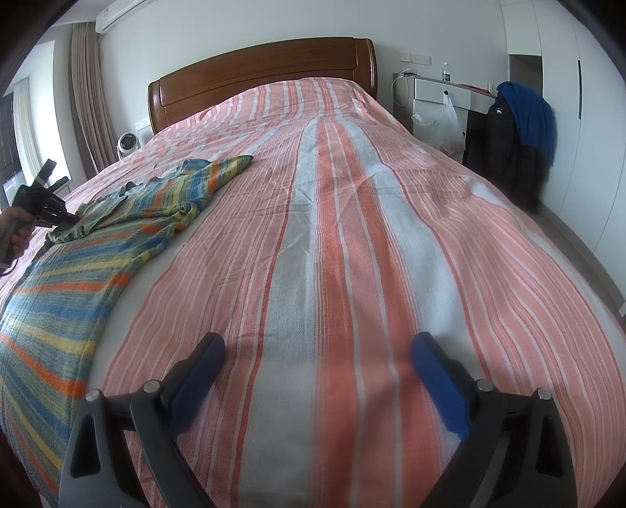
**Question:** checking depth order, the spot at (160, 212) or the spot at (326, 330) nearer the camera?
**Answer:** spot at (326, 330)

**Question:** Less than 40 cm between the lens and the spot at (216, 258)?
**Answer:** Yes

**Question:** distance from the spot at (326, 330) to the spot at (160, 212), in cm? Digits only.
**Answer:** 24.0

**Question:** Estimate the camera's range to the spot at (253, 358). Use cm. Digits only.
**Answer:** 11.2

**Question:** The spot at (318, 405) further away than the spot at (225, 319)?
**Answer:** No

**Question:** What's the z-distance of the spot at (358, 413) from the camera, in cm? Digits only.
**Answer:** 8.9

